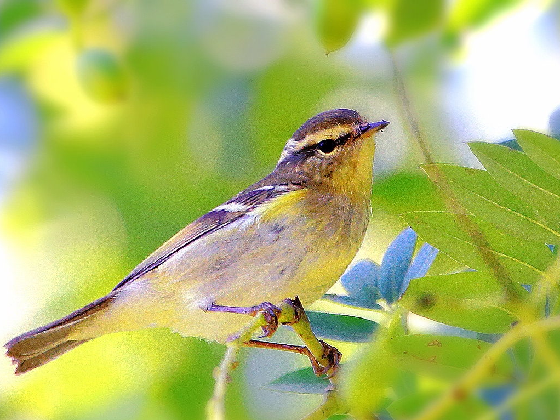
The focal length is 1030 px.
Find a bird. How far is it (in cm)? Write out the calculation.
Pixel: (240, 248)
Edge pixels: (16, 372), (386, 125)
Span in pixels = √((386 - 16)² + (372 - 125)²) = 445 px
True span ≈ 10.0 cm
Distance = focal length × true span / span in pixels = 1030 × 10.0 / 445 = 23.1 cm
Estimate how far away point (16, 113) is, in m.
0.269
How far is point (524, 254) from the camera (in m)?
0.151
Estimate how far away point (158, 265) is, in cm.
24.2
